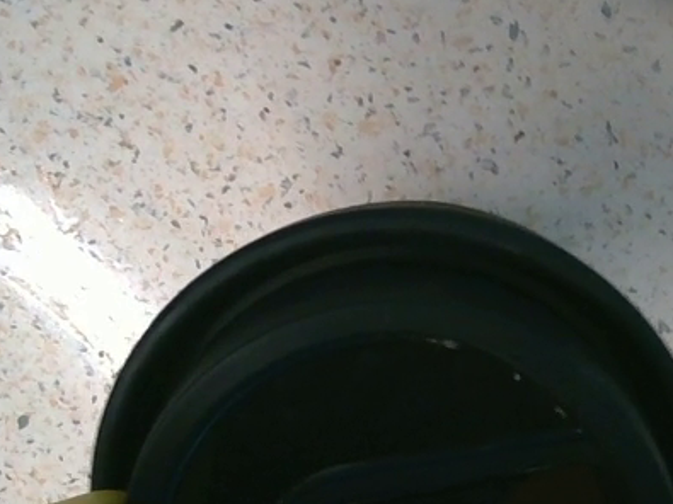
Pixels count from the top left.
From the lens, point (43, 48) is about 0.204 m away.
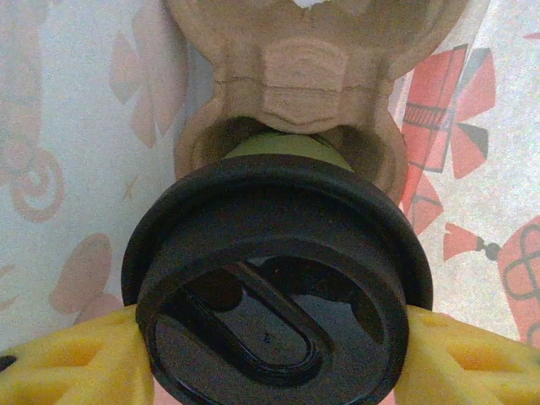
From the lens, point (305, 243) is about 0.066 m away.
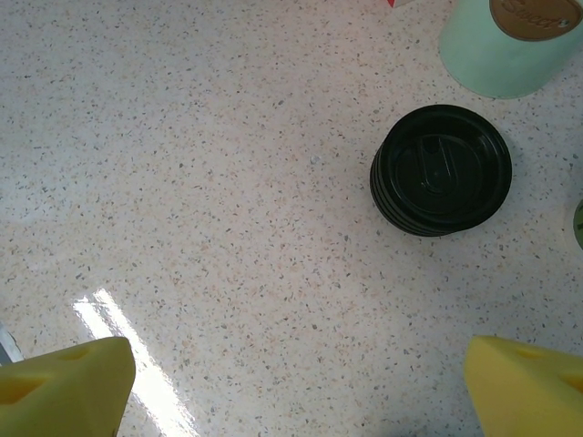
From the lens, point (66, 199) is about 0.307 m away.
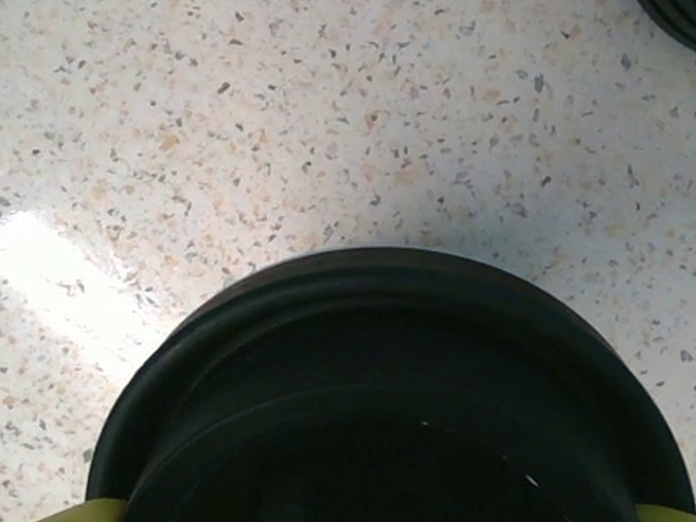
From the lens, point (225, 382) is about 0.085 m away.
